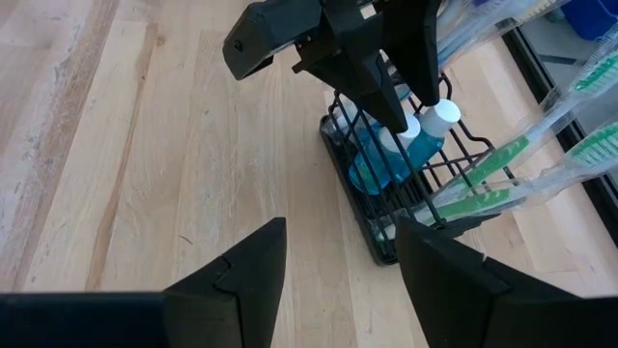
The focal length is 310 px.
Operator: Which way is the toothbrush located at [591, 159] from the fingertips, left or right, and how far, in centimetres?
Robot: My estimate is 11.2 centimetres to the right.
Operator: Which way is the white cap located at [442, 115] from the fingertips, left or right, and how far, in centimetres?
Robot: My estimate is 8.5 centimetres to the right.
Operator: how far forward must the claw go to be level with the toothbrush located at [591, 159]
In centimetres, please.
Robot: About 3.3 centimetres.
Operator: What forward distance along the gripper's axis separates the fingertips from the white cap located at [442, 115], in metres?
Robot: 0.130 metres forward.
